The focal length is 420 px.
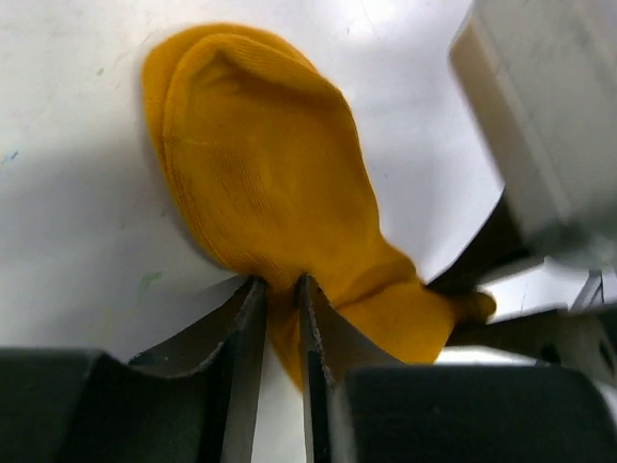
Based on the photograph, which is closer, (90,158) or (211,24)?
(90,158)

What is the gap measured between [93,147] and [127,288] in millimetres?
41

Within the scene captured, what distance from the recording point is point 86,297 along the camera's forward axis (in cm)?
11.2

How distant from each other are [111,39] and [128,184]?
0.041 meters

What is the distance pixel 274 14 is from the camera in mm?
156

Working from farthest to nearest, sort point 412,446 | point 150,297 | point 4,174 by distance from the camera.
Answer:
point 150,297 > point 4,174 > point 412,446

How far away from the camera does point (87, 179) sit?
4.38 inches

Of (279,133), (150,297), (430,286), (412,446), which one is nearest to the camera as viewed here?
(412,446)

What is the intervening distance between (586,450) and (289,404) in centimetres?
14.9

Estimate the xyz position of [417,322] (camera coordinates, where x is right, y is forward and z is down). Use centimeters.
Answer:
(4.2, 16.3, 3.5)

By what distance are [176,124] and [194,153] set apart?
0.033 feet

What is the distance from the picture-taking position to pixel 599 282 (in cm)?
55.0

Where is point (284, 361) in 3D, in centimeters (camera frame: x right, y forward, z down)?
(-0.9, 15.9, 5.0)

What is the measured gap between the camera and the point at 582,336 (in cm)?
10.4

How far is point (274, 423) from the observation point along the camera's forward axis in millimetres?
161

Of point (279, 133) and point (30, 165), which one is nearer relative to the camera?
point (30, 165)

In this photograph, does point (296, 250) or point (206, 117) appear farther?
point (296, 250)

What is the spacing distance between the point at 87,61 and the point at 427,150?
179 mm

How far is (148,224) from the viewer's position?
124 millimetres

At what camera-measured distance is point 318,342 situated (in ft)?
0.283

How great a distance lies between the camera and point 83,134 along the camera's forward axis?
0.362ft

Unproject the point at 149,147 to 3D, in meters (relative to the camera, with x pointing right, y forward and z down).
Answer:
(-0.047, 0.123, -0.025)
